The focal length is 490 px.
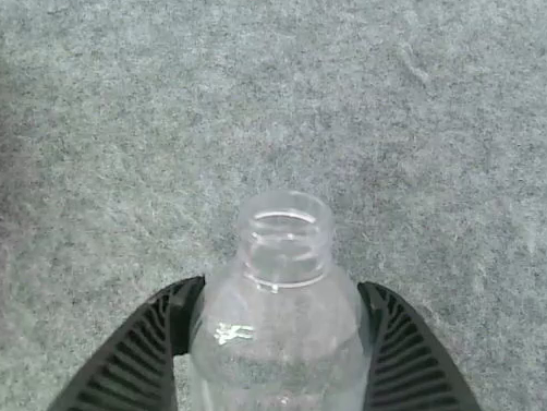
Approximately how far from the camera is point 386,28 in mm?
277

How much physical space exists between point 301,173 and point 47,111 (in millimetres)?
133

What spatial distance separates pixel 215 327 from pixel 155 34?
200 millimetres

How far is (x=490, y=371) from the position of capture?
0.206m

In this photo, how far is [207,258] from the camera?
0.740 ft

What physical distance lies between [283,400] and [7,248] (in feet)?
0.533

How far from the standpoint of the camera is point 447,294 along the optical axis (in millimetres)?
219

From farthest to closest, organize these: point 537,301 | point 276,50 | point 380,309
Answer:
point 276,50 → point 537,301 → point 380,309

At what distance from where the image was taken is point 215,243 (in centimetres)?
22.8

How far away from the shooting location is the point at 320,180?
24.1 centimetres

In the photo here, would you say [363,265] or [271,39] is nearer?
[363,265]

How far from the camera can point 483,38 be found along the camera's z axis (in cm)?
27.5

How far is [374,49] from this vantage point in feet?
0.892

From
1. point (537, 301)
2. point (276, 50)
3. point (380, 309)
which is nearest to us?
point (380, 309)

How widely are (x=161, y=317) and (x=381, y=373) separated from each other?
0.052 metres

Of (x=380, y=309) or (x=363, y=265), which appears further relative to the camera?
(x=363, y=265)

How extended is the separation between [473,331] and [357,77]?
0.141 meters

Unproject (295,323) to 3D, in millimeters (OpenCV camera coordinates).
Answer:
(6, 31, 129)

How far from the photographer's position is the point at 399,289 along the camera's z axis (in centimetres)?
22.0

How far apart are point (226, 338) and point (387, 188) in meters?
0.137

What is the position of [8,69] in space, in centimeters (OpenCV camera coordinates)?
(-14.0, -7.2, 26.8)

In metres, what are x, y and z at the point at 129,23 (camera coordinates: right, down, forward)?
(-0.080, -0.100, 0.279)

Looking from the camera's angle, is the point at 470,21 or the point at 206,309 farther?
the point at 470,21
